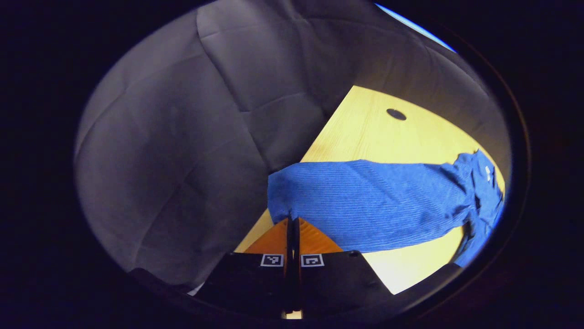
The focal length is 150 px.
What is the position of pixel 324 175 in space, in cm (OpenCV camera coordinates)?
(4.2, 1.0, 18.8)

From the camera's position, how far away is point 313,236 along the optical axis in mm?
99

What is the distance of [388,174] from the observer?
17.6cm

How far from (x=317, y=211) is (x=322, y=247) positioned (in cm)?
7.5

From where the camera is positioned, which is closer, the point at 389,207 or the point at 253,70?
the point at 389,207

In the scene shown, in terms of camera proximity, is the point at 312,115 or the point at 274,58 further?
the point at 312,115

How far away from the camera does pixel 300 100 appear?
42.1cm

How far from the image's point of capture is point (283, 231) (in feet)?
0.35

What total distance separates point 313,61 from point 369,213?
0.42 metres

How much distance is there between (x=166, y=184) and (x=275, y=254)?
0.36 meters

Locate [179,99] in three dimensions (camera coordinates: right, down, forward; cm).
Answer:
(-25.3, -17.6, 22.1)

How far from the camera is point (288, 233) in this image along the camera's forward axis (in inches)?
4.24

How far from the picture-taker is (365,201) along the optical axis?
0.16 meters

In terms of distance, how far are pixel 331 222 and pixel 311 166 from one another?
0.293 ft

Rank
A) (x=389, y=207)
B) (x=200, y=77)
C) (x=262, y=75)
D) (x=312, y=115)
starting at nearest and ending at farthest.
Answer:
1. (x=389, y=207)
2. (x=200, y=77)
3. (x=262, y=75)
4. (x=312, y=115)

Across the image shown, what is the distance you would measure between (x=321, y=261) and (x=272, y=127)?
17.96 inches

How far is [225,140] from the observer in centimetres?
37.2

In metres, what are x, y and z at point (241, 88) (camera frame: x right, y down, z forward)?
(-0.134, -0.239, 0.314)

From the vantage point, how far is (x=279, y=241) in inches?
3.68

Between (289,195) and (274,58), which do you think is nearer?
(289,195)

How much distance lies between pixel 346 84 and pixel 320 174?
0.35 metres

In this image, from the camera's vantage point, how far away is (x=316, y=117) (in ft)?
1.59

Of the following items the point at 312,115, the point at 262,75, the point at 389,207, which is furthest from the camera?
the point at 312,115
